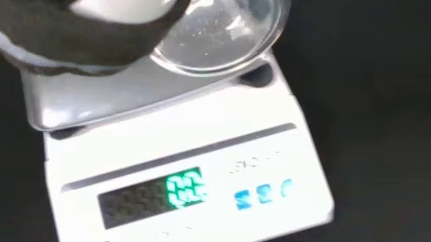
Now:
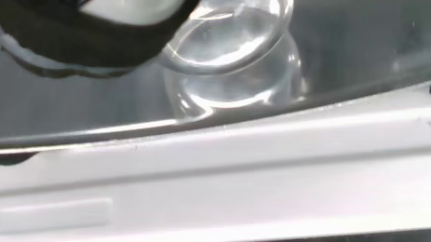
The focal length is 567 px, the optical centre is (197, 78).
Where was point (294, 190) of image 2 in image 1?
[195, 130]
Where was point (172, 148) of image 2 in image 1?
[139, 124]
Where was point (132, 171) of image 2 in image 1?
[122, 136]
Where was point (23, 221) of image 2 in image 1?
[73, 165]
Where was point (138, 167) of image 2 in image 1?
[124, 134]
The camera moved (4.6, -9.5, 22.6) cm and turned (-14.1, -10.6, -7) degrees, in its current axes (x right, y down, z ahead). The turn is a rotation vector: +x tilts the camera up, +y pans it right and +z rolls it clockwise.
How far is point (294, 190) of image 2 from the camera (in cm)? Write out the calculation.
Match in image 1: (195, 130)
Lens distortion: small
Corrected for the turn = (195, 130) rotated by (14.1, 10.6, 7) degrees = (304, -5)
Shift in y = -5 - 190 = -195 px
Pixels from centre = -5 - 78 = -83 px
Depth = (focal length · move down - pixels from centre · move ahead) / shift = (567 · (-9.5) - (-83) · 22.6) / (-195) = (-5386.5 - (-1875.8)) / (-195) = -3510.7 / (-195) = 18.0 cm
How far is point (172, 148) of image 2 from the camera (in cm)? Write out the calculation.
Match in image 1: (139, 124)
Lens distortion: small
Corrected for the turn = (139, 124) rotated by (14.1, 10.6, 7) degrees = (248, -18)
Shift in y = -18 - 148 = -166 px
Pixels from centre = -18 - 78 = -96 px
Depth = (focal length · move down - pixels from centre · move ahead) / shift = (567 · (-9.5) - (-96) · 22.6) / (-166) = (-5386.5 - (-2169.6)) / (-166) = -3216.9 / (-166) = 19.4 cm
